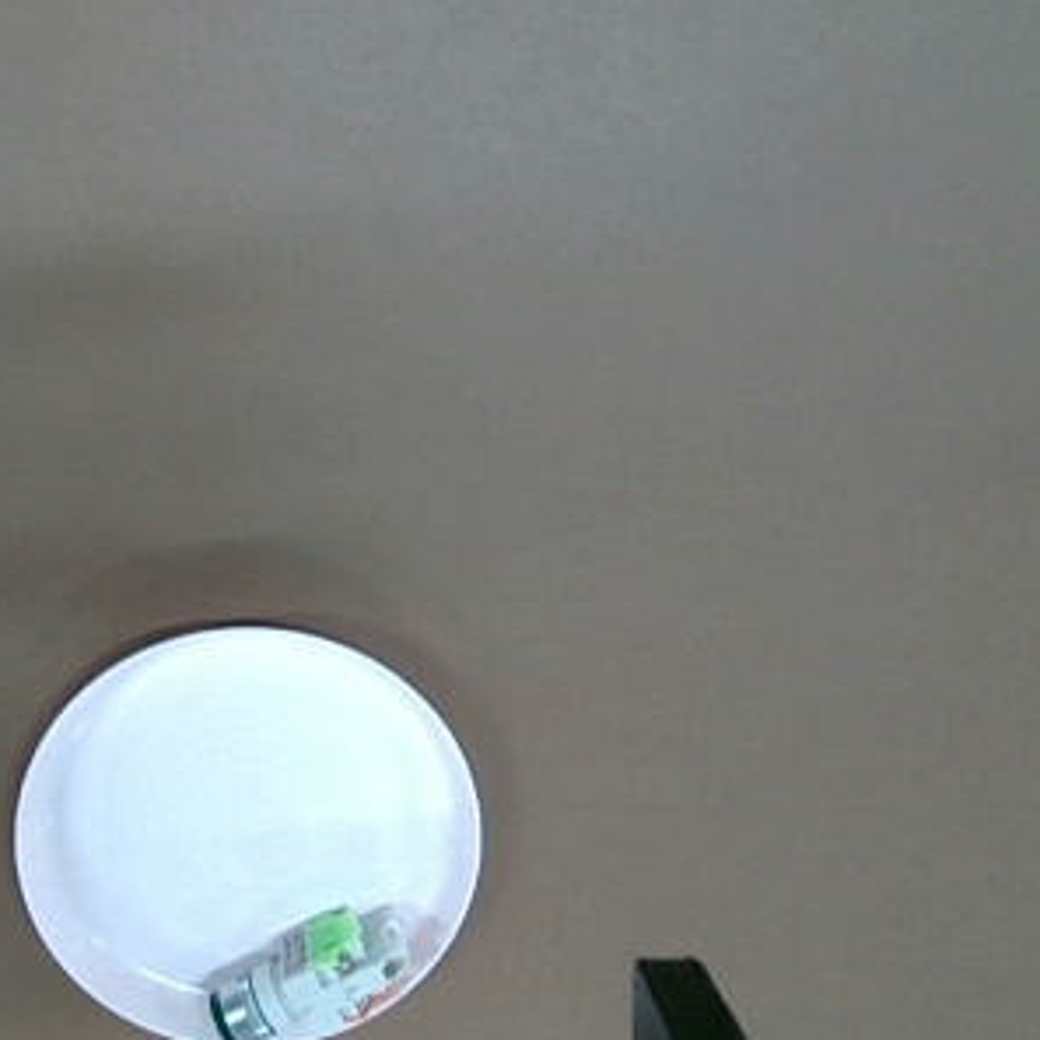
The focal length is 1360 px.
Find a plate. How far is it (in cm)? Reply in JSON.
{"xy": [250, 779], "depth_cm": 54.6}
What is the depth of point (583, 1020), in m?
0.583
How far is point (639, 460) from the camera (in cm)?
52.4
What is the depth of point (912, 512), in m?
0.533
